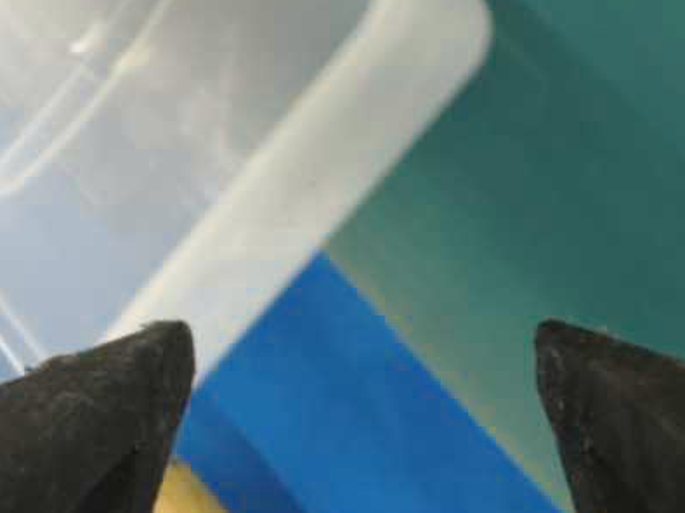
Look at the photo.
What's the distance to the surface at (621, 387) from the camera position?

The camera is 0.121 metres from the surface at (621, 387).

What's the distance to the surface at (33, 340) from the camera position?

The camera is 0.378 metres from the surface at (33, 340).

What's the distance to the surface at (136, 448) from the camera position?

The camera is 0.135 metres from the surface at (136, 448).

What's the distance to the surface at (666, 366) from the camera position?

The camera is 0.125 metres from the surface at (666, 366).

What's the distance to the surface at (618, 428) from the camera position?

The camera is 0.124 metres from the surface at (618, 428).

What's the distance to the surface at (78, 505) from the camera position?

The camera is 0.128 metres from the surface at (78, 505).

